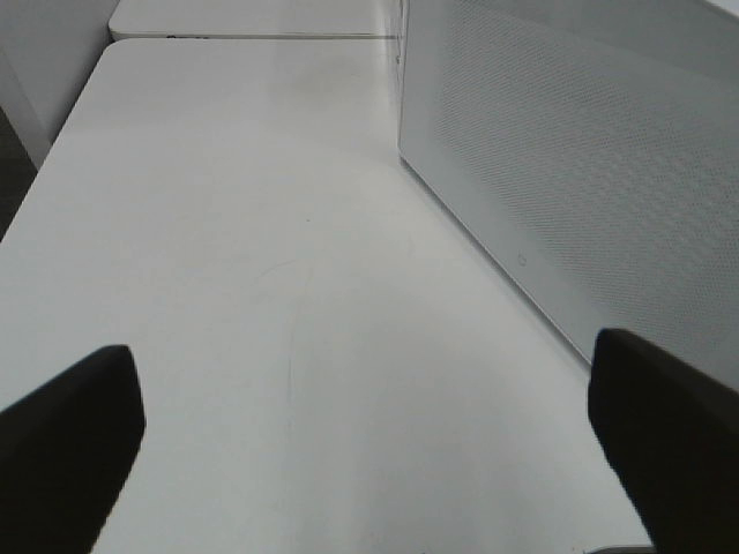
How far from the camera would you say point (172,401) is (millimetres)? Digits only. -> 398
Point (620,269) or point (640,376), which one's closer? -> point (640,376)
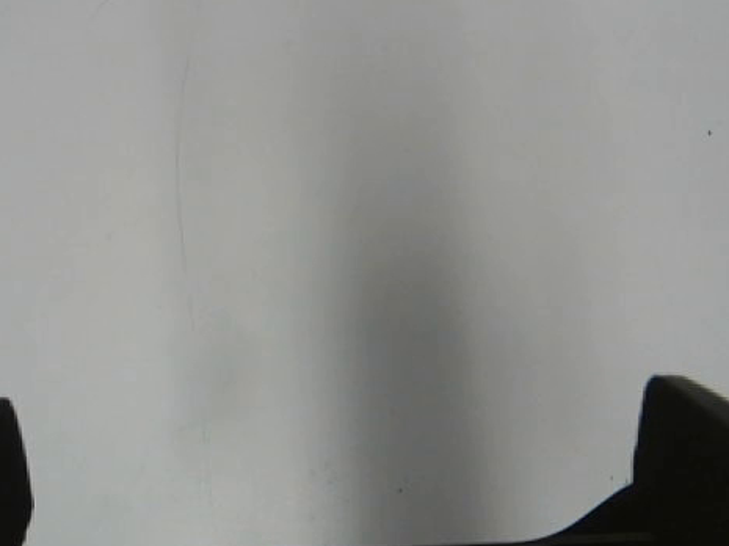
How far from the camera would you say point (409,512) is (millimetres)? Digits only. -> 310
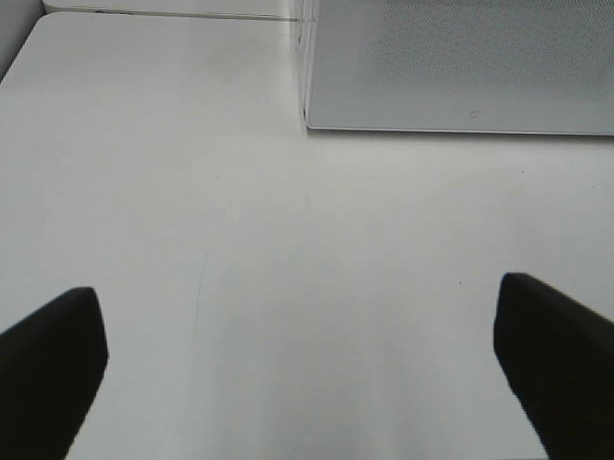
How far from the camera would you say point (485,306) is (millimetres)? Digits only. -> 416
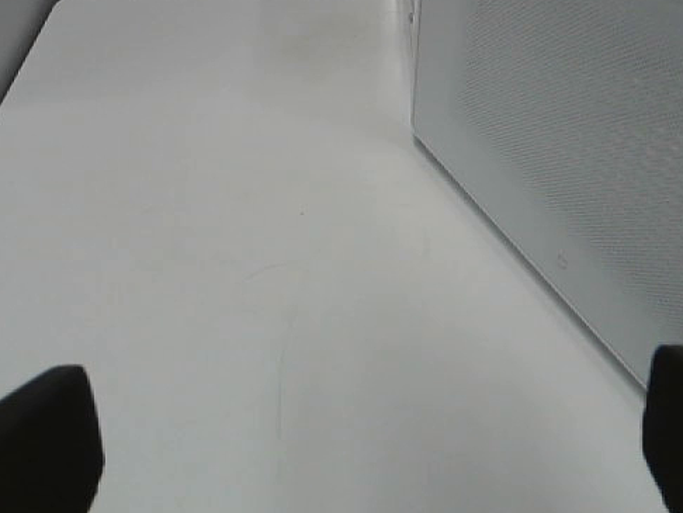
How far from the camera would you say point (662,106) is (millimetres)? Digits only. -> 318
